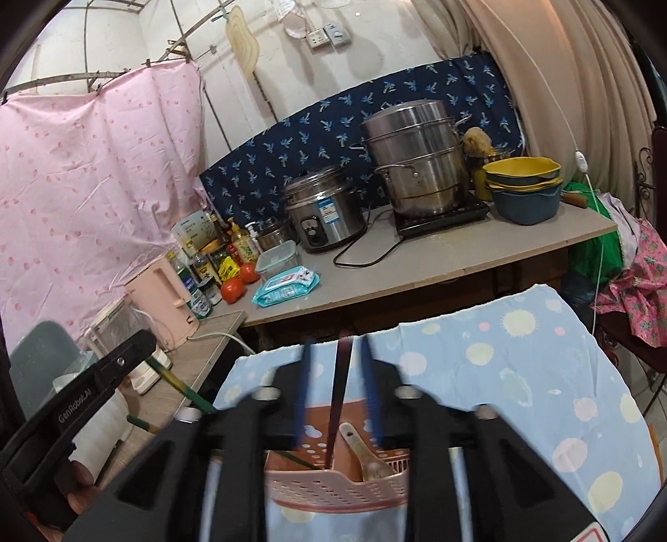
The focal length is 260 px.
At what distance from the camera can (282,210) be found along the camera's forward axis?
3.863ft

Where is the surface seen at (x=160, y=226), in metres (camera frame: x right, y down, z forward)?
(-0.747, -0.230, 0.902)

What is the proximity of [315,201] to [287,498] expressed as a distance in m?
0.77

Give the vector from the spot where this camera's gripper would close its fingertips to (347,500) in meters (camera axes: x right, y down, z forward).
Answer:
(0.011, 0.188, 0.062)

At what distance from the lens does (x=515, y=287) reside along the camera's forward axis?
624mm

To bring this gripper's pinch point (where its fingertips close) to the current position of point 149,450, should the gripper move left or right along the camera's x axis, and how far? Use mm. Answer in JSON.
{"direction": "left", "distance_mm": 53}

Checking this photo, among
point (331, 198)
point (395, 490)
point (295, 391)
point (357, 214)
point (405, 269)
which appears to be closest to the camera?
point (295, 391)

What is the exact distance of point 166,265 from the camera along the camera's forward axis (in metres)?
0.59

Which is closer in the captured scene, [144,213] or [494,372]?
[494,372]

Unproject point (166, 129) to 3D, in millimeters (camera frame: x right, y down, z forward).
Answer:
(-762, -683, 826)

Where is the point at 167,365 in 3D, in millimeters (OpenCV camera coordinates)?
(-432, 220, 538)

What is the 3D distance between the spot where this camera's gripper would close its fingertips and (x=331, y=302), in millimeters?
467

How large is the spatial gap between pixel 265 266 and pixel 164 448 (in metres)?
0.78

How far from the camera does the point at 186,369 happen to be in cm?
51.9

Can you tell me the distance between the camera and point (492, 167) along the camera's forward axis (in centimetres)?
59.4

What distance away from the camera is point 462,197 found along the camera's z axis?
2.190 ft

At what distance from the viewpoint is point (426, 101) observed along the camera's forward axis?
543mm

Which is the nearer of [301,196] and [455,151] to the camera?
[455,151]

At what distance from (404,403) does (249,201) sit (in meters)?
1.25

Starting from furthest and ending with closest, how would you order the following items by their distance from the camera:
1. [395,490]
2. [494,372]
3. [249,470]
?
[494,372] → [395,490] → [249,470]

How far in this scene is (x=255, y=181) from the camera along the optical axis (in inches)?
43.02

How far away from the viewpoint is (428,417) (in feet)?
0.21

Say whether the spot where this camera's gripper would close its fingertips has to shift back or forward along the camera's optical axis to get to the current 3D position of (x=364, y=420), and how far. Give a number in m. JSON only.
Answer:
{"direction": "forward", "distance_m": 0.081}

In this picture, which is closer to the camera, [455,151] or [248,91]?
[455,151]

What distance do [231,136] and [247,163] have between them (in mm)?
232

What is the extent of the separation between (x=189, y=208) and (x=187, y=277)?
0.48 meters

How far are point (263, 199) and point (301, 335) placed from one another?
71.0 centimetres
